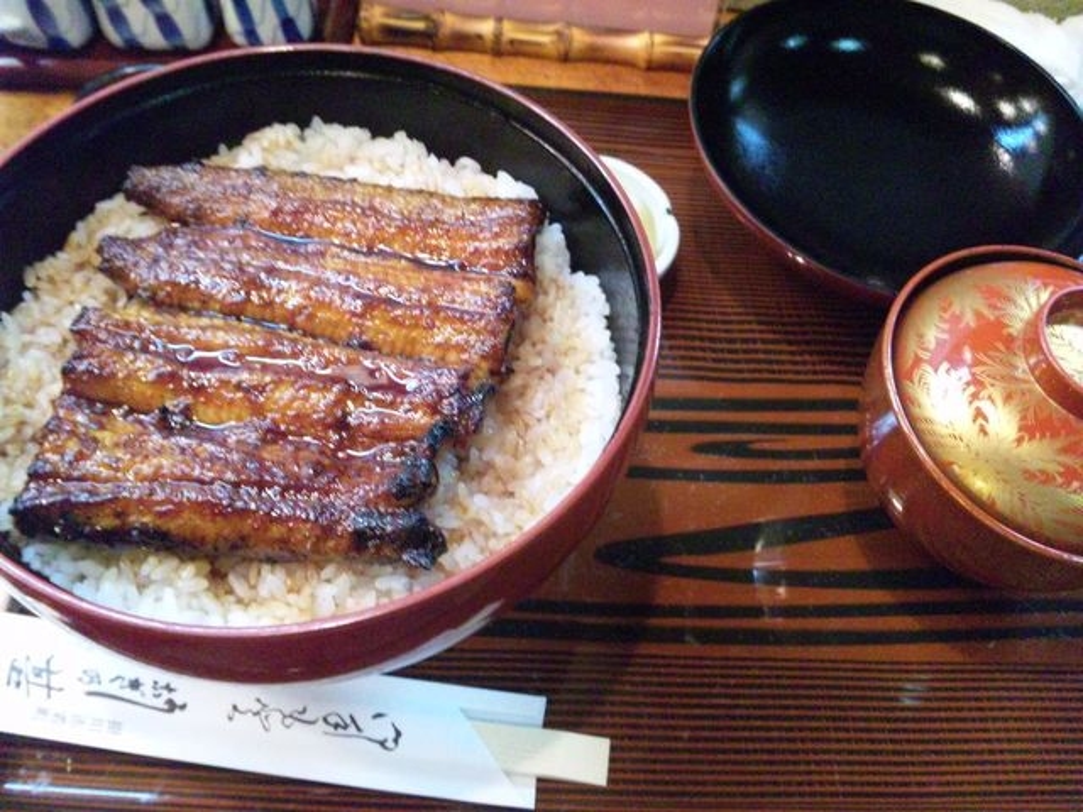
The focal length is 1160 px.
Grasp planning: width of the grilled eel fillet at x=239, y=440, in cm? Reply in plain English. That'd be about 6.6 centimeters.
Who's farther from the camera here, the white ceramic dish at x=650, y=210 or the grilled eel fillet at x=239, y=440? Reply in plain English. My answer is the white ceramic dish.
Looking at this picture, how long is the grilled eel fillet at x=239, y=440, in cm? Reply in plain English. 12.4 centimeters end to end.
